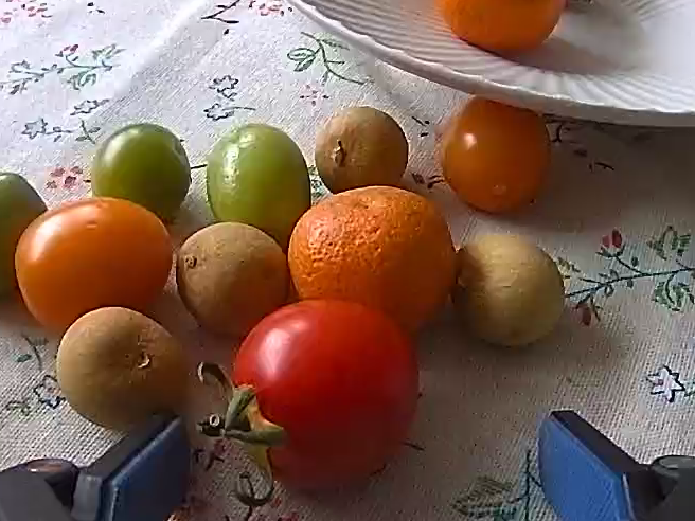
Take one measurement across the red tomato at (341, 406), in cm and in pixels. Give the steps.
True span ≈ 3.3 cm
Edges: (293, 304), (374, 473)
Span in the image = √((374 - 293)² + (473 - 304)²) = 187 px
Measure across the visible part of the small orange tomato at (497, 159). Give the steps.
True span ≈ 2.8 cm
Edges: (440, 145), (548, 172)
Span in the image = √((548 - 440)² + (172 - 145)²) = 111 px
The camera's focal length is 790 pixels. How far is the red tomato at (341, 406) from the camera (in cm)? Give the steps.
Depth = focal length · true span / span in the image = 790 · 3.3 / 187 = 13.9 cm
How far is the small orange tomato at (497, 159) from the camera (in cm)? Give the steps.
Depth = focal length · true span / span in the image = 790 · 2.8 / 111 = 19.9 cm
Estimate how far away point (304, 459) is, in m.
0.13
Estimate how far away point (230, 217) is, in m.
0.18
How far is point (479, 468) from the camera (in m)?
0.15
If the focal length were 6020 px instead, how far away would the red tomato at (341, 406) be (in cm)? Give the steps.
Depth = focal length · true span / span in the image = 6020 · 3.3 / 187 = 106.2 cm
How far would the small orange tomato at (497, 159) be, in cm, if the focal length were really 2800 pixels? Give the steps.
Depth = focal length · true span / span in the image = 2800 · 2.8 / 111 = 70.6 cm
